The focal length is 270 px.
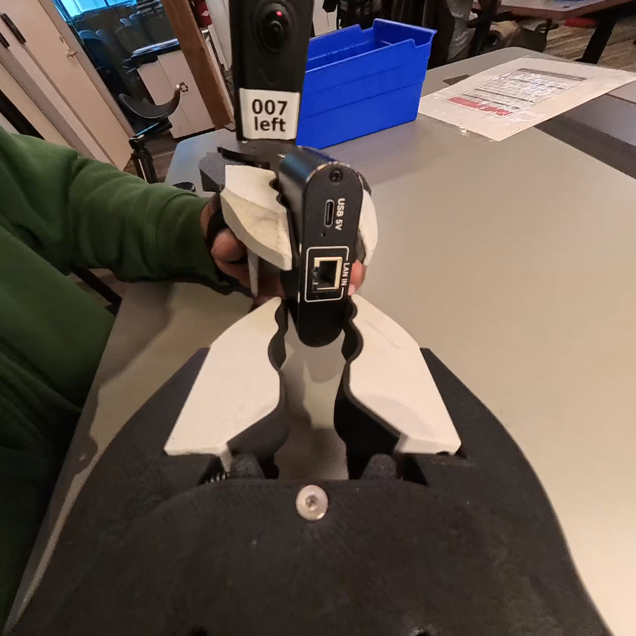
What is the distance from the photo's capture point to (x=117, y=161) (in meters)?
2.94

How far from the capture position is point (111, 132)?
2996 mm

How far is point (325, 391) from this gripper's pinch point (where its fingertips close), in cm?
8.6

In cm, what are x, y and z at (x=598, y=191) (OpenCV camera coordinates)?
(28.7, -12.9, 27.3)

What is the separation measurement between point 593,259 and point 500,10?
2.48 metres

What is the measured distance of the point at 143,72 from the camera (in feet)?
9.21

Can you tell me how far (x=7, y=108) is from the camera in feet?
1.40

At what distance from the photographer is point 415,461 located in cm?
6.1

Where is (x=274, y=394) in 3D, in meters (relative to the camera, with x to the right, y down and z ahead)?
(-0.013, 0.022, 0.076)

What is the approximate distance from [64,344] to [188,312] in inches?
4.08

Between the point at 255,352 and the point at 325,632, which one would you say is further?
the point at 255,352

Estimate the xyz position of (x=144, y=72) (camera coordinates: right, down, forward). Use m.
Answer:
(-1.822, -2.582, 2.809)

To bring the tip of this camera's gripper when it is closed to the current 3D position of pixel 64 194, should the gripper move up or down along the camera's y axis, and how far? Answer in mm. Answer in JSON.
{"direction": "up", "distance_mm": 127}

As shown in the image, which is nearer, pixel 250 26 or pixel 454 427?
pixel 454 427

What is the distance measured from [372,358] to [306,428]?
0.396ft

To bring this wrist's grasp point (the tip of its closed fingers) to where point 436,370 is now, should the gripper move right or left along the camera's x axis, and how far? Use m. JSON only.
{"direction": "right", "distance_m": 0.039}

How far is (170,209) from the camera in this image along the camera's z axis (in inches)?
10.66

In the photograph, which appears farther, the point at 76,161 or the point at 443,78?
the point at 443,78

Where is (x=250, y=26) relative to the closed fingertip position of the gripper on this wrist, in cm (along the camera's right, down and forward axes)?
(-3.5, -15.0, 0.1)

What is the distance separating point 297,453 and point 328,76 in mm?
463

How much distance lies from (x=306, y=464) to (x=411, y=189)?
325 mm

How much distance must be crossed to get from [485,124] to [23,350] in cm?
59.9

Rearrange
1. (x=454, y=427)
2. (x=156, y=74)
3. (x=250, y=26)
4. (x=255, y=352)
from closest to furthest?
(x=454, y=427) < (x=255, y=352) < (x=250, y=26) < (x=156, y=74)

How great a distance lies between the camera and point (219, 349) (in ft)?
0.30

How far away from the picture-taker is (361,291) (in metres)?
0.25

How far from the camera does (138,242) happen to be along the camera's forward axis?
287 mm

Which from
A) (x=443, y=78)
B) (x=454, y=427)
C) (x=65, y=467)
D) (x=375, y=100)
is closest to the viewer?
(x=454, y=427)
